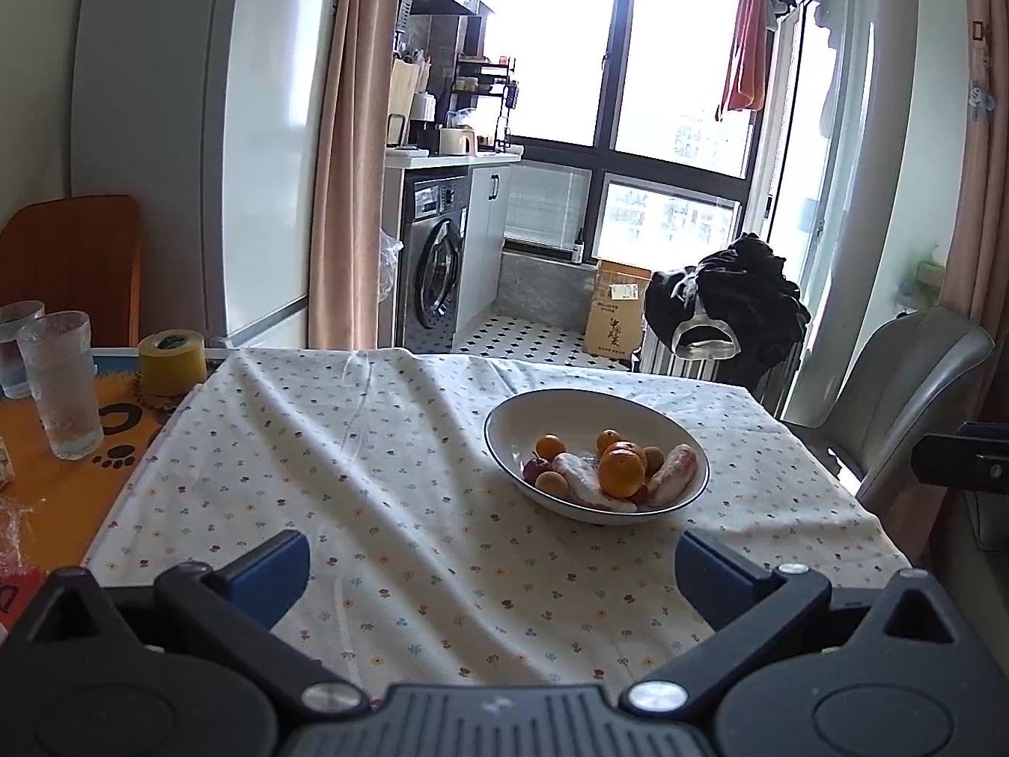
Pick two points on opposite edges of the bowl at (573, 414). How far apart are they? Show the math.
Actual size ≈ 20.1 cm
Edges: (484, 432), (706, 483)
Size in pixels = √((706 − 484)² + (483 − 432)²) = 228 px
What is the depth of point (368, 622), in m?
0.329
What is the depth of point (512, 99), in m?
2.647
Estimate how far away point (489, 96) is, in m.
2.684
